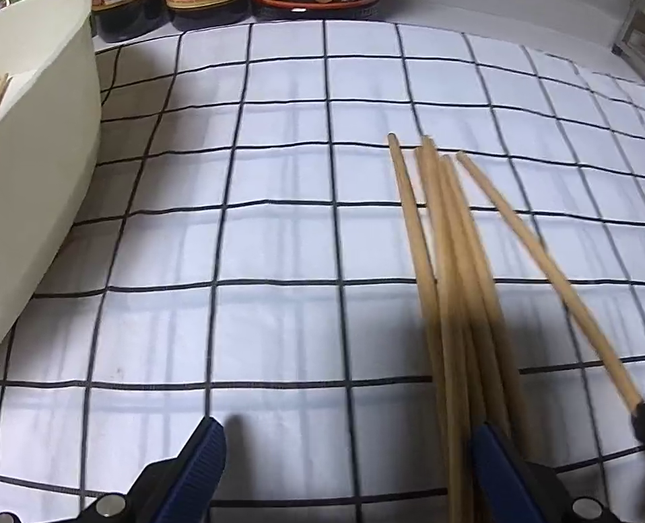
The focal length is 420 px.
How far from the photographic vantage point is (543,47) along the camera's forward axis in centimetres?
30.7

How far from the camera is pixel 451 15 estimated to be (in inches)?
12.54

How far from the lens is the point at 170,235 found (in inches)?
6.48

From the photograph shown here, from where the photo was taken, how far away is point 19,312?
13.2 centimetres

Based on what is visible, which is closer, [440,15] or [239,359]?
[239,359]

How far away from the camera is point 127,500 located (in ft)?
0.226

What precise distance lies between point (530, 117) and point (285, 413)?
213 mm

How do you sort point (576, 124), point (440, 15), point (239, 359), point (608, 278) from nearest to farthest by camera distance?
point (239, 359)
point (608, 278)
point (576, 124)
point (440, 15)

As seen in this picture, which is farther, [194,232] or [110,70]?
[110,70]

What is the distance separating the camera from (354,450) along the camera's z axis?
0.119 meters

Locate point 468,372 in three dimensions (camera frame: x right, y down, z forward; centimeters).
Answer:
(5.1, 3.8, 13.2)

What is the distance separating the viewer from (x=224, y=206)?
6.81 inches

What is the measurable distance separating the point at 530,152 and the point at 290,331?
0.164 metres

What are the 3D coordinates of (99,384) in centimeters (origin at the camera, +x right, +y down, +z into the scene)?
(-8.1, 4.1, 12.8)

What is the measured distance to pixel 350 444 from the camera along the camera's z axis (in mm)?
120

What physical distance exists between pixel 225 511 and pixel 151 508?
1.88 inches

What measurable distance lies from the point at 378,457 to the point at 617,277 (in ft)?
0.468

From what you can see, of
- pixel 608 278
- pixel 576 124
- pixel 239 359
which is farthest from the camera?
pixel 576 124

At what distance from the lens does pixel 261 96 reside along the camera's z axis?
0.219m

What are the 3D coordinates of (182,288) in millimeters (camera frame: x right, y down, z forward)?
(-53, 9, 150)

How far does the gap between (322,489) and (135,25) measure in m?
0.353

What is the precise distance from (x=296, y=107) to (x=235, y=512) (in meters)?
0.193

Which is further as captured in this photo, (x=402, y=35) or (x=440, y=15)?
(x=440, y=15)
